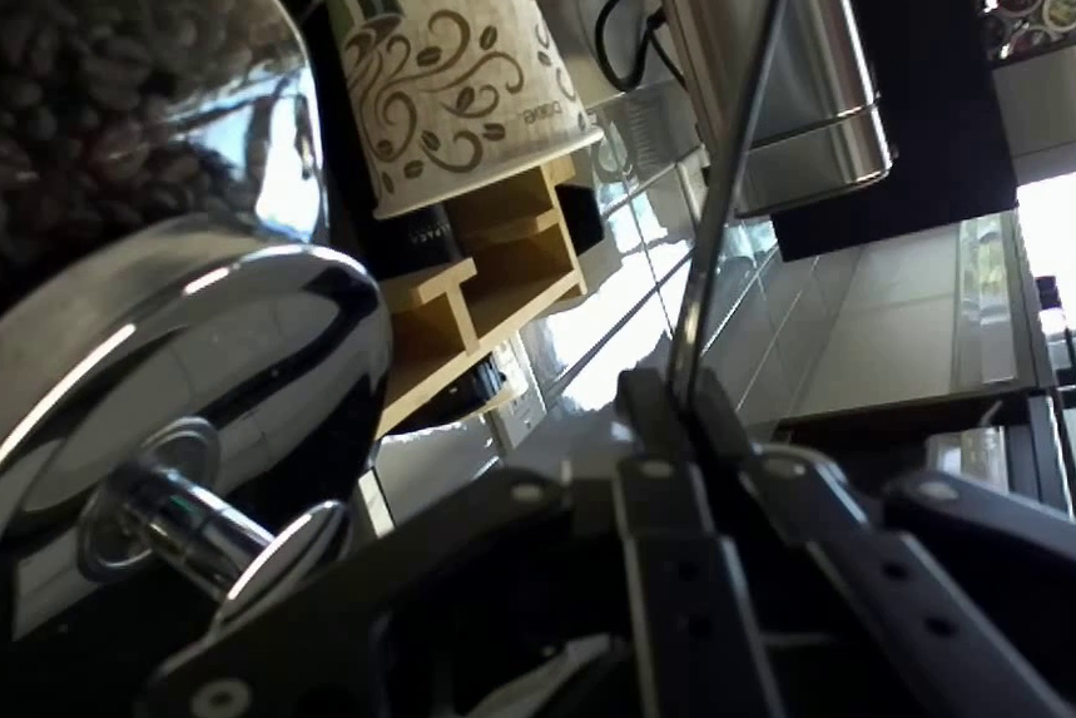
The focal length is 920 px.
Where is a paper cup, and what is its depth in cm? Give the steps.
Location: (464, 97)
Opposite edges: (340, 50), (535, 3)
Size in pixels = sqrt((535 - 340)**2 + (50 - 3)**2) = 201 px
Physical size ~ 6.7 cm
Distance = focal length * physical size / size in pixels = 920 * 6.7 / 201 = 30.7 cm
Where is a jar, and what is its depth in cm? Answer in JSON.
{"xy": [13, 276], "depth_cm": 14.8}
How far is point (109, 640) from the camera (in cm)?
18.2
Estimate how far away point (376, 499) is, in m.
0.380
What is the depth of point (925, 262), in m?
1.792
